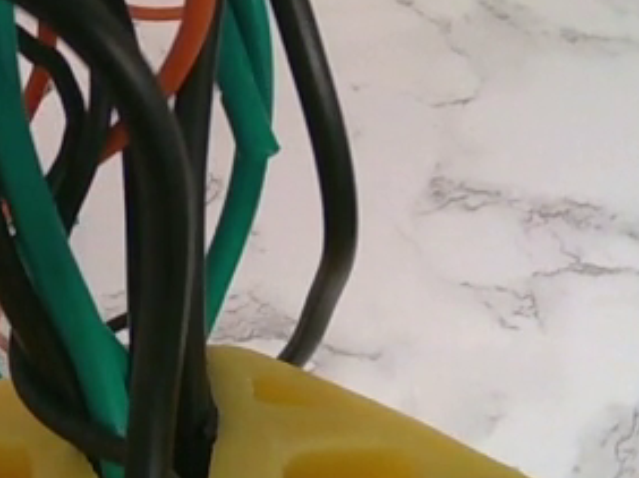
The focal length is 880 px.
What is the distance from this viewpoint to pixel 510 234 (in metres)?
0.34

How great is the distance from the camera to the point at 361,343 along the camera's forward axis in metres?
0.31

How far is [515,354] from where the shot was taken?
32.2 centimetres

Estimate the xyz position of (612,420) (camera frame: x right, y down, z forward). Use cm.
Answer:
(9.6, 5.9, 32.6)

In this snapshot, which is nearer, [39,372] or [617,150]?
[39,372]

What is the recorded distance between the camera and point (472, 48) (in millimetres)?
360

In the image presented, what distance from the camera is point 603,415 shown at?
32.5 centimetres

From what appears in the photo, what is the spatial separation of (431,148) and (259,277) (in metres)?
0.09

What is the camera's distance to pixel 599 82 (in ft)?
1.22

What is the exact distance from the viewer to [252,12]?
84 mm

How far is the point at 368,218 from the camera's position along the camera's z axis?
322 millimetres

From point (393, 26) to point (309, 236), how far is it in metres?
0.10

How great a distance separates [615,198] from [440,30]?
0.296 feet

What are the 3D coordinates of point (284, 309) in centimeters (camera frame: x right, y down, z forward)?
(-1.2, 2.3, 30.2)

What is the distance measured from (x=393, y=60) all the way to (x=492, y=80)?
40 mm

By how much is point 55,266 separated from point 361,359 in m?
0.24

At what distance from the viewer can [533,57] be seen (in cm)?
36.6

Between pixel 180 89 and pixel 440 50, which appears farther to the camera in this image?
pixel 440 50

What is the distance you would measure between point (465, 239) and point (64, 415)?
27.1 centimetres

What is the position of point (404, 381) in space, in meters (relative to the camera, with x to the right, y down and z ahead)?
(0.026, 0.046, 0.308)
